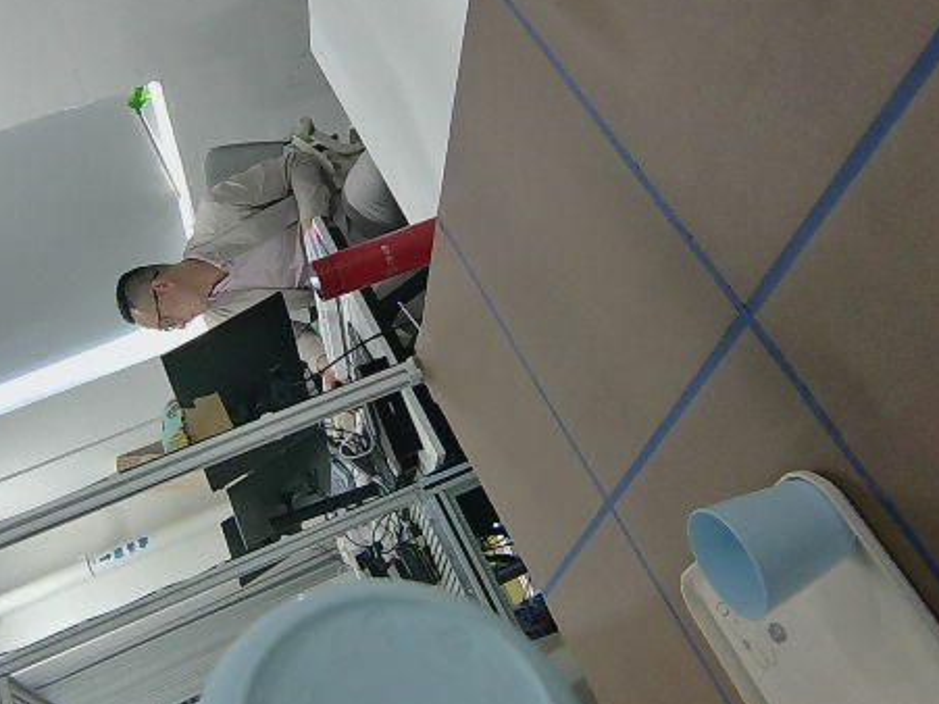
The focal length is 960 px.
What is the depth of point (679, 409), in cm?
80.0
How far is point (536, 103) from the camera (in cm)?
84.7
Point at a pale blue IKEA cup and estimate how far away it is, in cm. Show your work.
Location: (760, 544)
Endpoints: (707, 578), (828, 497)
Span in pixels = √((828 − 707)² + (578 − 497)²) = 146 px
Real span ≈ 10.2 cm
Depth = focal length × real span / span in pixels = 960 × 10.2 / 146 = 67.1 cm
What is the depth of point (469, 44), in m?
0.93
